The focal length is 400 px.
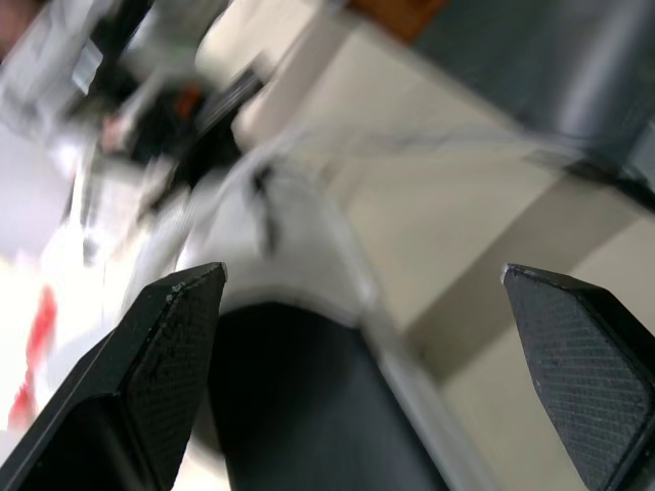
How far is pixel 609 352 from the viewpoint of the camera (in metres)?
0.063

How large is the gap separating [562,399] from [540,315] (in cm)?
1.7

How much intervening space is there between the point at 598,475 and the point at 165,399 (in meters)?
0.073

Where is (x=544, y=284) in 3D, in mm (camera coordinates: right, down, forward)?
(45, 8, 84)

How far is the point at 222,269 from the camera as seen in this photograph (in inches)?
3.89

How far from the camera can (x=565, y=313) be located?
0.075 m

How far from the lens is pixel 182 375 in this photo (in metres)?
0.074

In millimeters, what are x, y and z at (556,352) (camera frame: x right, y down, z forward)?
(45, 21, 78)

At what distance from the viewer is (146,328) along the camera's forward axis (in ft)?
0.211

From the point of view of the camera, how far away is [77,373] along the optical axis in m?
0.060

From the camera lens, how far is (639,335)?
6.4 centimetres

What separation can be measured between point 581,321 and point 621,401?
14mm

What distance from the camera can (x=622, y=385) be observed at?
0.199 ft

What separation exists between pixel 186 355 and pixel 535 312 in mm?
73

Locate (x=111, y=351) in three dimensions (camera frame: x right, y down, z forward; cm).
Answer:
(-3.4, 1.6, 6.1)

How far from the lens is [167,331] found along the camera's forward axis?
67 mm
